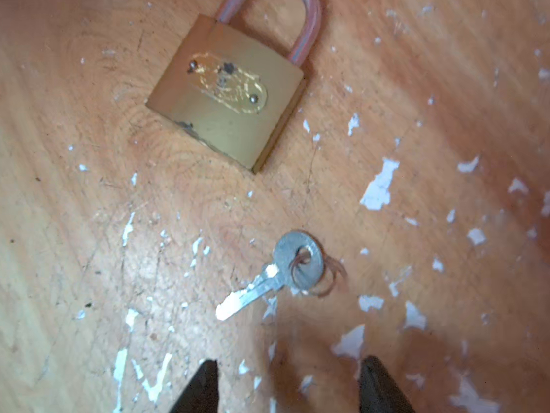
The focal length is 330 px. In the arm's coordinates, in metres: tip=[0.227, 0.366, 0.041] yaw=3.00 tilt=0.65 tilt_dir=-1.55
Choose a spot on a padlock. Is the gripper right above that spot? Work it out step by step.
Padlock: at (227, 91)
Going straight down, the gripper lands at: (295, 347)
Gap right in the picture ≈ -0.021 m
Gap up in the picture ≈ 0.085 m
Picture right, in the arm's axes = (cos(yaw), sin(yaw)) = (cos(3.00), sin(3.00)) = (-0.990, 0.141)
Picture up, in the arm's axes = (-sin(yaw), cos(yaw)) = (-0.141, -0.990)
Move = gap right * picture right + gap up * picture up = -0.021 * (-0.990, 0.141) + 0.085 * (-0.141, -0.990) = (0.009, -0.087) m
Goal = tip + move = (0.227, 0.366) + (0.009, -0.087) = (0.236, 0.279) m
Length of the move = sqrt(0.009^2 + (-0.087)^2) = 0.087 m
Lined up (within 0.02 m)? 0.087 >= 0.02, so no
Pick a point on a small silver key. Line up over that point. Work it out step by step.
Small silver key: at (283, 272)
Going straight down, the gripper lands at: (295, 347)
Gap right in the picture ≈ -0.005 m
Gap up in the picture ≈ 0.026 m
Picture right, in the arm's axes = (cos(yaw), sin(yaw)) = (cos(3.00), sin(3.00)) = (-0.990, 0.141)
Picture up, in the arm's axes = (-sin(yaw), cos(yaw)) = (-0.141, -0.990)
Move = gap right * picture right + gap up * picture up = -0.005 * (-0.990, 0.141) + 0.026 * (-0.141, -0.990) = (0.001, -0.026) m
Goal = tip + move = (0.227, 0.366) + (0.001, -0.026) = (0.228, 0.340) m
Length of the move = sqrt(0.001^2 + (-0.026)^2) = 0.026 m
Lined up before the move (within 0.02 m)? 0.026 >= 0.02, so no
